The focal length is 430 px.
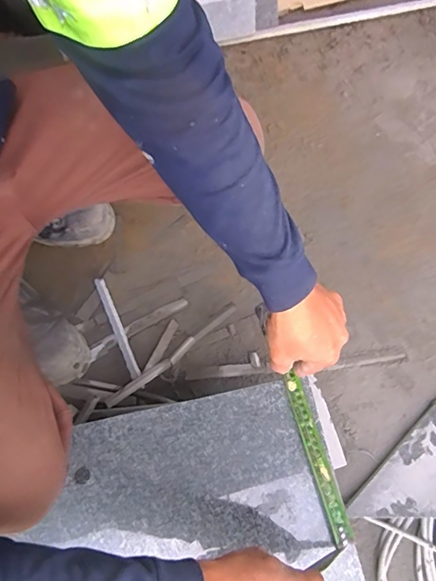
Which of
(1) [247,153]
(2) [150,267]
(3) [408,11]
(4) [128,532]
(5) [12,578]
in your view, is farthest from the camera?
(3) [408,11]

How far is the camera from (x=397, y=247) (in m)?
0.815

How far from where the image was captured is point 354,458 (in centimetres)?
71.9

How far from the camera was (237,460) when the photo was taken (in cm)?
52.3

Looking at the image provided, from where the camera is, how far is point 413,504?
26.49 inches

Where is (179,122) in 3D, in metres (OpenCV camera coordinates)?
(-0.032, -0.137, 0.373)

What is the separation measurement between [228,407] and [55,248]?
467 millimetres

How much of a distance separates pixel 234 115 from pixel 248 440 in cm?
36.8

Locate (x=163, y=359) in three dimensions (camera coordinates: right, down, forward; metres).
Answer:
(-0.096, 0.123, 0.751)

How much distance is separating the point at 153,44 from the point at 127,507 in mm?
477

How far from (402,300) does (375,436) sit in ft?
0.827

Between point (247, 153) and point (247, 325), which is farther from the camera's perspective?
point (247, 325)

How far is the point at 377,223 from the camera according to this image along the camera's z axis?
825mm

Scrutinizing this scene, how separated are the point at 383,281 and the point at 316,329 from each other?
1.315ft

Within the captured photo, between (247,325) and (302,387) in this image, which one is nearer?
(302,387)

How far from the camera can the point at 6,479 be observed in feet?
1.157

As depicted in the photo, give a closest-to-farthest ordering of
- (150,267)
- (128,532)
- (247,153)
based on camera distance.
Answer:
(247,153) → (128,532) → (150,267)

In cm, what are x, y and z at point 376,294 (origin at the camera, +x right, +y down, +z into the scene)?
(29.1, 1.0, 79.6)

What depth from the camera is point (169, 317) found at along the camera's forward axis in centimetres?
77.9

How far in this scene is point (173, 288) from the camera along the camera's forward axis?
2.609 ft

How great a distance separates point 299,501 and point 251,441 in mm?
93

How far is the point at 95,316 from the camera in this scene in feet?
2.511
